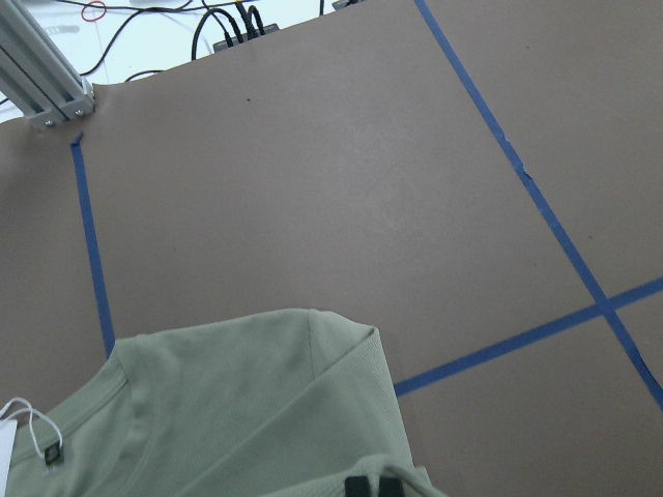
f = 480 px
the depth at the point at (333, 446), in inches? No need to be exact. Close to 14 in.
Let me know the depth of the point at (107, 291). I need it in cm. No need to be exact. Approximately 43 cm.
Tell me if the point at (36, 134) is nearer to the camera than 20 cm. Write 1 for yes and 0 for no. 0
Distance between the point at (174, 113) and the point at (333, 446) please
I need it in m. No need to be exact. Close to 0.36 m.
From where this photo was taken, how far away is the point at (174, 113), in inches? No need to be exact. The depth is 20 in.
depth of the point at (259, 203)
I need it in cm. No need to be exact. I'd say 45 cm.
